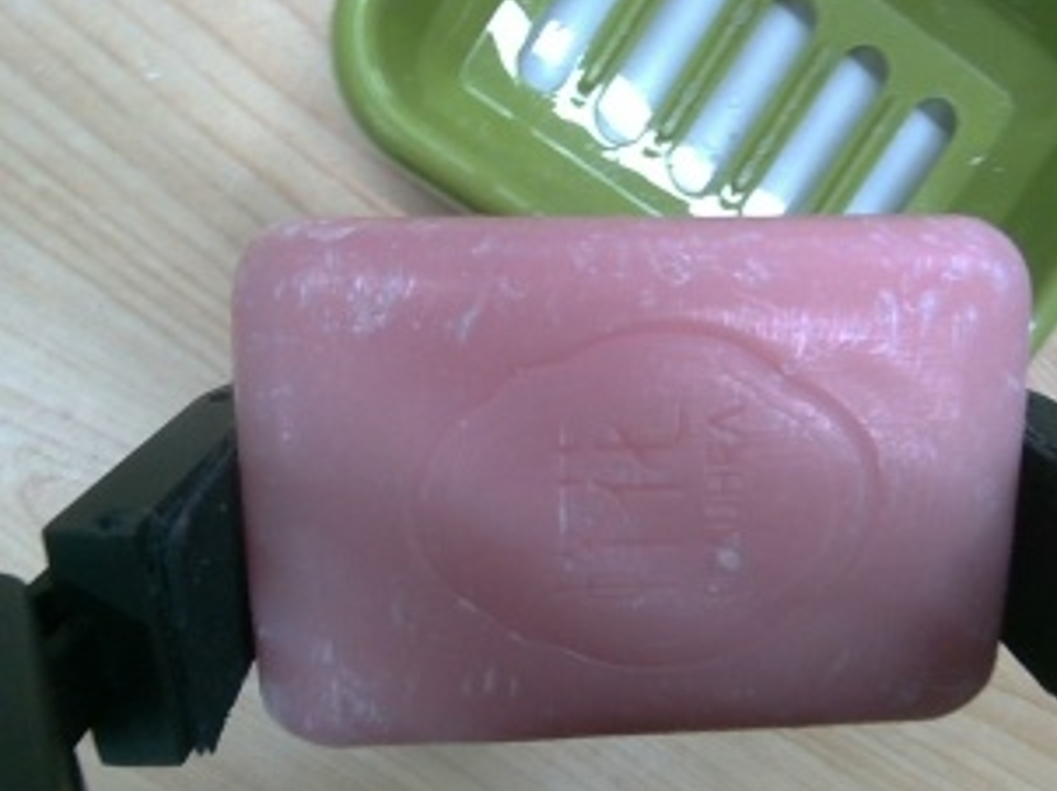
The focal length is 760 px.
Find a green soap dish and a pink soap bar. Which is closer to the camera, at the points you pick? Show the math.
Green soap dish: pixel (705, 92), depth ≈ 15.0 cm
Pink soap bar: pixel (631, 439), depth ≈ 6.5 cm
Comparison: 6.5 < 15.0
Answer: pink soap bar
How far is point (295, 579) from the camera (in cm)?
6.9
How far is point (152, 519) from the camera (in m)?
0.060
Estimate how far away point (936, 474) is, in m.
0.068
